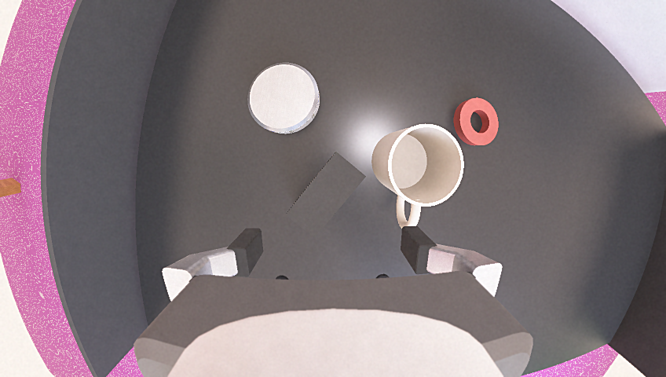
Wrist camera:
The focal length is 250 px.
**Give me the range from the camera to the mug at 418,167. Use a full sentence.**
The camera depth at the mug at 418,167 is 0.315 m.

**Give the 3D distance separating the can at 283,98 and the block at 325,194. Use a full sentence.**
The distance separating the can at 283,98 and the block at 325,194 is roughly 0.119 m.

**Which one's nearer, the block at 325,194 or point 211,97? Use a full sentence.**
Of the block at 325,194 and point 211,97, the shallower in depth is the block at 325,194.

**Q: distance between the mug at 418,167 and point 348,136? Use a full sentence.**
The mug at 418,167 and point 348,136 are 0.100 m apart.

